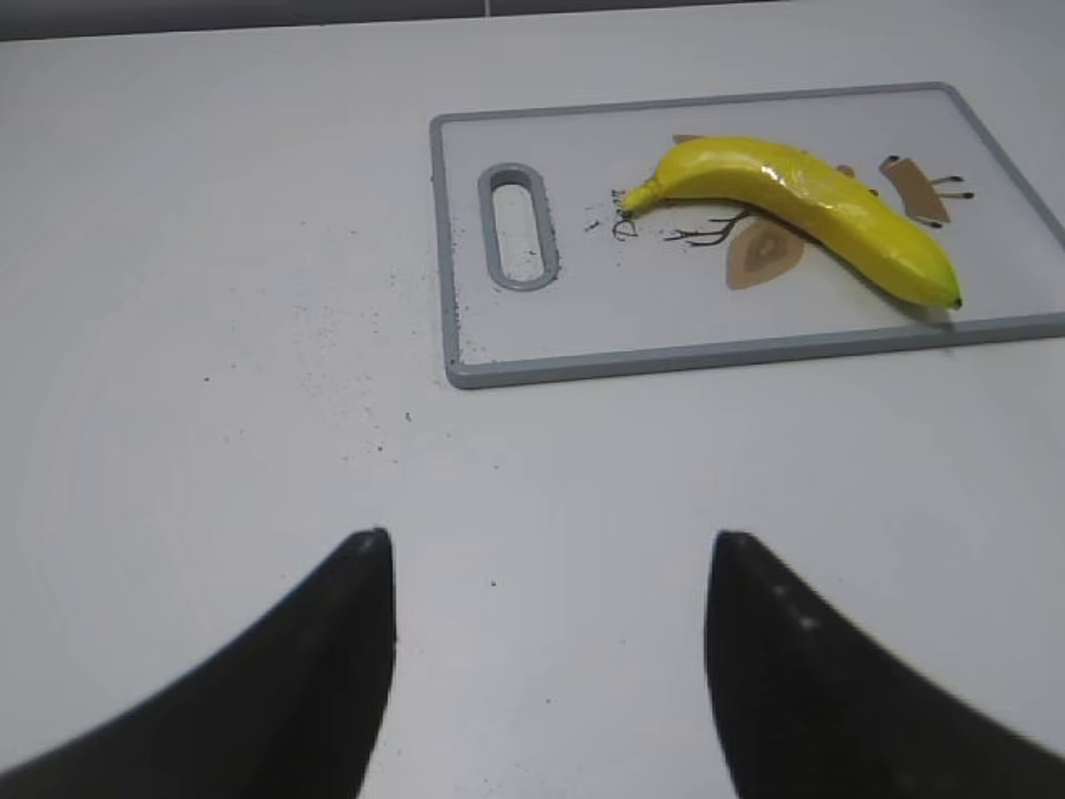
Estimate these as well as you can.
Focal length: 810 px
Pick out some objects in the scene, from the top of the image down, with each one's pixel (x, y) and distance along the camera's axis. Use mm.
yellow banana: [797, 187]; 460 mm
gray cutting board: [646, 303]; 446 mm

